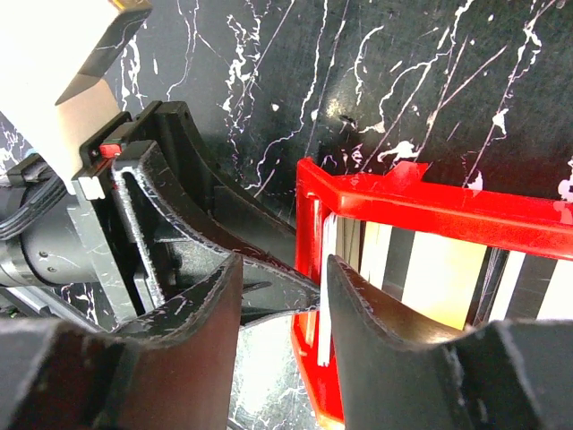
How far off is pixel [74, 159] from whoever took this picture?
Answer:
The depth is 12.8cm.
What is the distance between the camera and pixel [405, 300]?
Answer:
Approximately 20.4cm.
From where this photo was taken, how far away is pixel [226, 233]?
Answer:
Estimated at 16.1cm.
